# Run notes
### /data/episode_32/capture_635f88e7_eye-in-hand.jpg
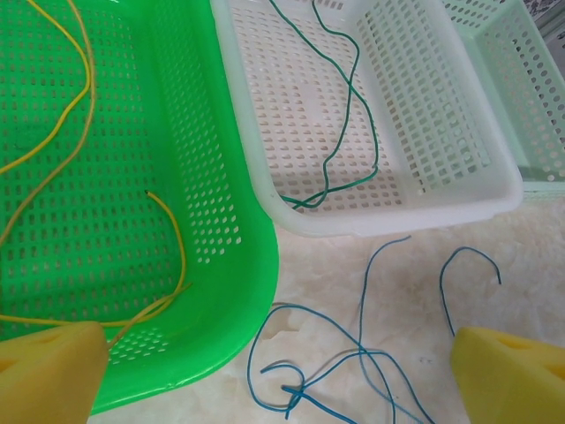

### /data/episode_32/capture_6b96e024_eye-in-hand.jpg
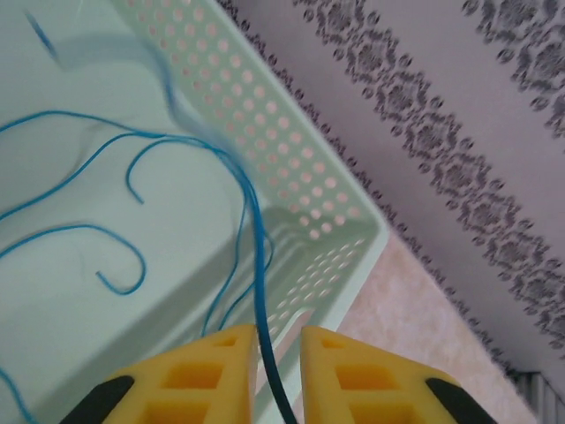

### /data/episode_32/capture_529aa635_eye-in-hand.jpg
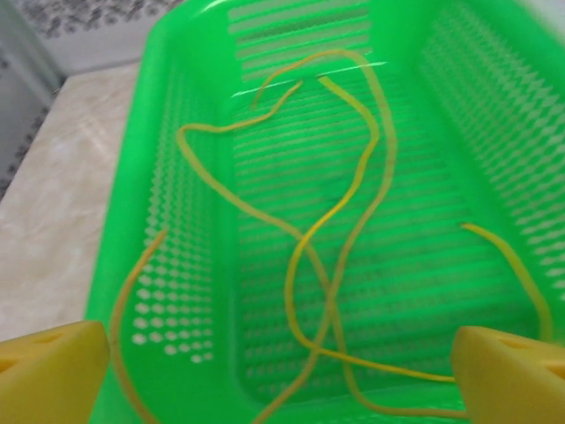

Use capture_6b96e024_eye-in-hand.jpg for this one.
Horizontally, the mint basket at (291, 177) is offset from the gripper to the right.
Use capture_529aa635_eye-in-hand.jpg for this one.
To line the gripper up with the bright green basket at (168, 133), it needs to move 7.8 cm to the left.
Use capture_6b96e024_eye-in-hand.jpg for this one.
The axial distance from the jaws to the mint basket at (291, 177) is 20.3 cm.
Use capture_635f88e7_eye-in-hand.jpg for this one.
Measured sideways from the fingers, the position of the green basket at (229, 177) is 3.1 cm to the left.
